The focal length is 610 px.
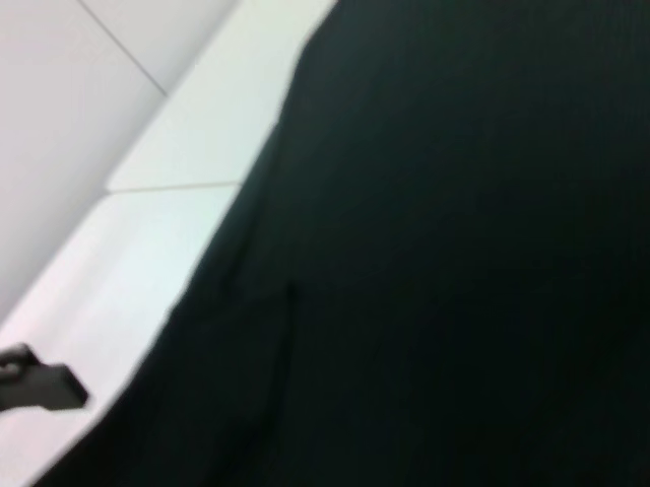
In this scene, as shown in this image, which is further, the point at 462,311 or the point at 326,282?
the point at 326,282

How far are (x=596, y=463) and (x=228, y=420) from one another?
8.41 inches

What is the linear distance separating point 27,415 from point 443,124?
421 mm

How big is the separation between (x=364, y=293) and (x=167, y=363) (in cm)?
16.3

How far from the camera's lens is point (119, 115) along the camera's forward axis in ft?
2.723

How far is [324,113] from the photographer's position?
1.843 feet

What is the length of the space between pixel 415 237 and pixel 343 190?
0.098 meters

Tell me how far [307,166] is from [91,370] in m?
0.248

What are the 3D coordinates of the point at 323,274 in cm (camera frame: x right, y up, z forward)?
(-0.6, -2.0, 42.0)

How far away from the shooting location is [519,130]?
1.318 ft

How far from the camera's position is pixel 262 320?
0.423 m

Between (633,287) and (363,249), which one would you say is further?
(363,249)

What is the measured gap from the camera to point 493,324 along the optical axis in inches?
12.57

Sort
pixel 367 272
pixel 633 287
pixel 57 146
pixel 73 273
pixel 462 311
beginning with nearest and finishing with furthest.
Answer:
pixel 633 287
pixel 462 311
pixel 367 272
pixel 73 273
pixel 57 146

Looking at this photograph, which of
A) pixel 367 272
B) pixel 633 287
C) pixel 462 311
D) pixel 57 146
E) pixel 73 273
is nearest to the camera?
pixel 633 287

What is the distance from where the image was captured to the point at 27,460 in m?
0.488

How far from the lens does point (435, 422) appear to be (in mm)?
307

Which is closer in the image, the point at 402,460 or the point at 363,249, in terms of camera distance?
the point at 402,460

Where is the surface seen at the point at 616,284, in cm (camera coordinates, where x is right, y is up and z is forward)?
(13.5, -1.9, 29.4)

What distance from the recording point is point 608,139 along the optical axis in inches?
13.97

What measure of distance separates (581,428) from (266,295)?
0.234m

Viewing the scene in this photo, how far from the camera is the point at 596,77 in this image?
0.391 meters

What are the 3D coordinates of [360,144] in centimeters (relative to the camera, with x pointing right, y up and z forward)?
(2.3, 8.2, 49.8)
